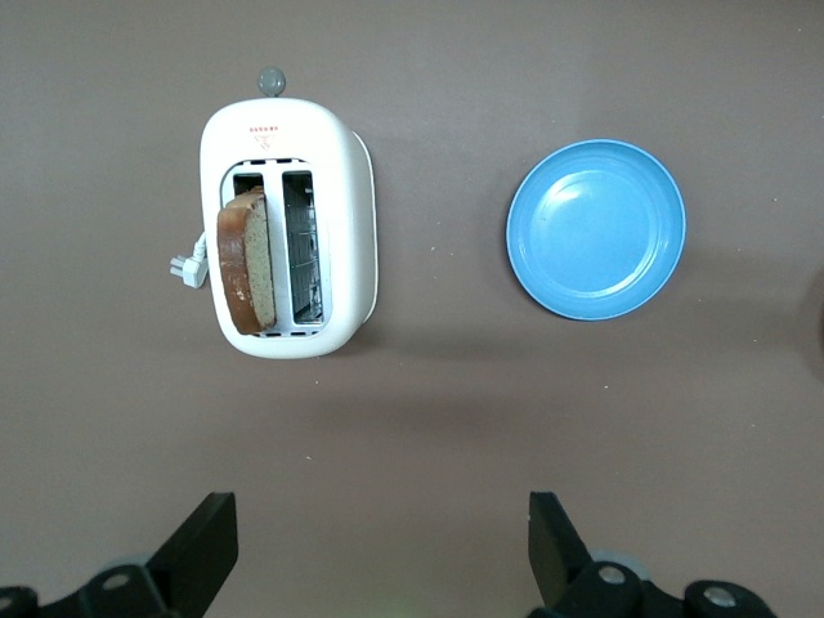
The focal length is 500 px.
> What is the depth gap between the gripper fingertips and the bread slice at (x=245, y=256), along the approach direction only, in centimeters? No need to be exact.
approximately 20 centimetres
> Is the bread slice at (x=245, y=256) to the gripper's left or to its right?
left
> For the bread slice at (x=245, y=256), give the up-or-down offset from the gripper's boresight in the wrist image. In centimeters, please. No need to be exact.
up 9 centimetres
